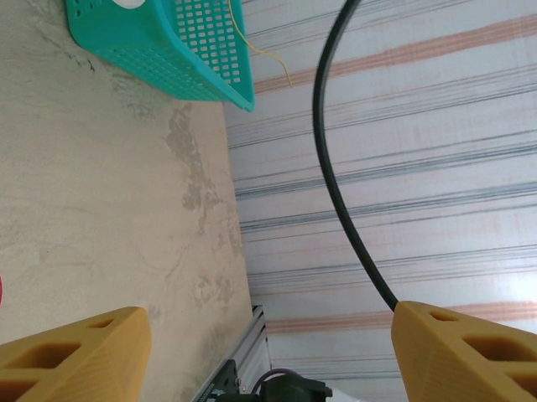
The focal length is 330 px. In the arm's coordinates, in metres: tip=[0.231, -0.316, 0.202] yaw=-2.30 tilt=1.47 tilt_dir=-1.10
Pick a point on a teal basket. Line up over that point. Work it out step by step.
Teal basket: at (181, 45)
Spot straight below the gripper: left of the image
Offset right in the image: about -0.003 m
Offset up in the image: about 0.225 m
Image right, in the arm's axes = (cos(yaw), sin(yaw)) = (cos(-2.30), sin(-2.30)) = (-0.666, -0.746)
Image up, in the arm's axes = (-sin(yaw), cos(yaw)) = (0.746, -0.666)
Move = offset right * image right + offset up * image up = -0.003 * (-0.666, -0.746) + 0.225 * (0.746, -0.666) = (0.170, -0.148) m
New position = tip + move = (0.231, -0.316) + (0.170, -0.148) = (0.401, -0.464) m
Length of the move = sqrt(0.170^2 + (-0.148)^2) = 0.225 m
Lined up before moving (within 0.02 m)? 0.225 >= 0.02, so no
